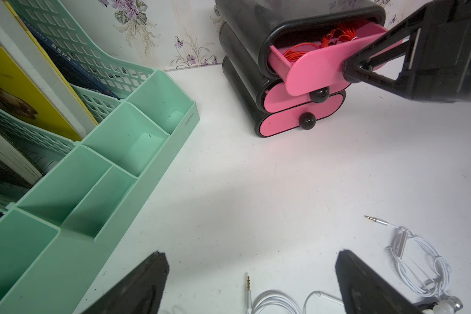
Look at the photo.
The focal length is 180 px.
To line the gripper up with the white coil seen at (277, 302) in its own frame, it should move 31 mm right and 158 mm down.
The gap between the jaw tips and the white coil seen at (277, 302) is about 171 mm.
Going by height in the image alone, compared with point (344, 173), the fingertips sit lower.
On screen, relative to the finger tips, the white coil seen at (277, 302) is lower.
